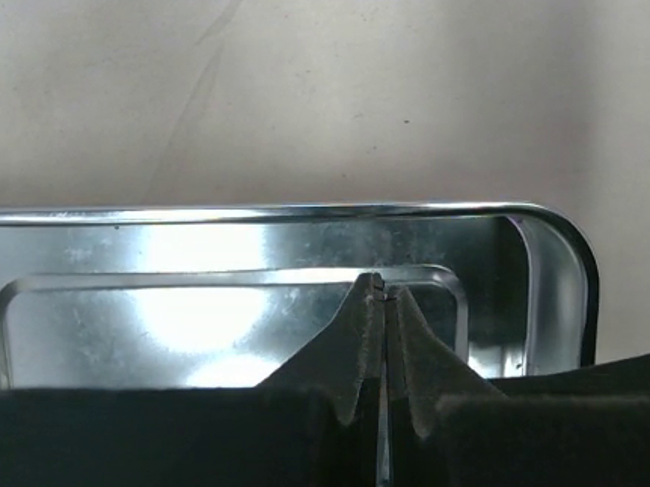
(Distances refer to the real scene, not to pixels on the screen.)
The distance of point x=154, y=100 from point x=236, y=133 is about 3.0 centimeters.
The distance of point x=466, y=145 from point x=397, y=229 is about 4.0 centimeters.
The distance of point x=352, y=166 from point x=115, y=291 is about 9.8 centimeters.
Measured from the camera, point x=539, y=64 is 20.3 centimeters away.
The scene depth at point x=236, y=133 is 21.1 centimeters.
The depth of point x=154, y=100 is 20.9 centimeters.
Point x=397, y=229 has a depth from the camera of 21.7 centimeters.
